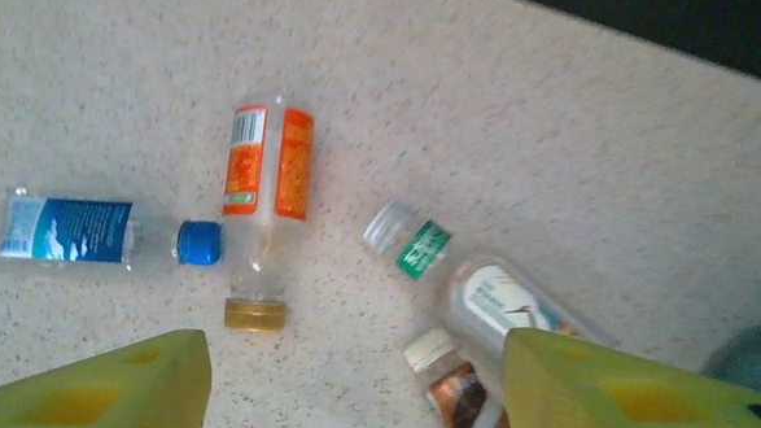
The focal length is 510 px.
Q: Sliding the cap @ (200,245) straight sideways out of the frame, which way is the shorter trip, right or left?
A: left
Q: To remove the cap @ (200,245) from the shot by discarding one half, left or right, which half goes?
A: left
